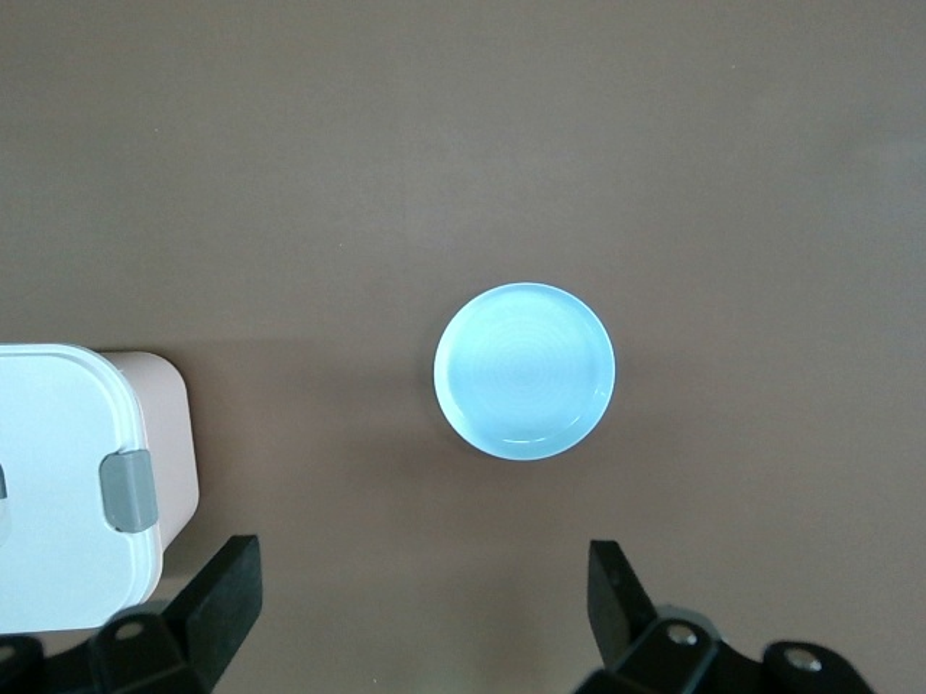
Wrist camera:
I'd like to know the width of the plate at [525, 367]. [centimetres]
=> 18.3
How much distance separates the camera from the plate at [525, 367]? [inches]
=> 22.9
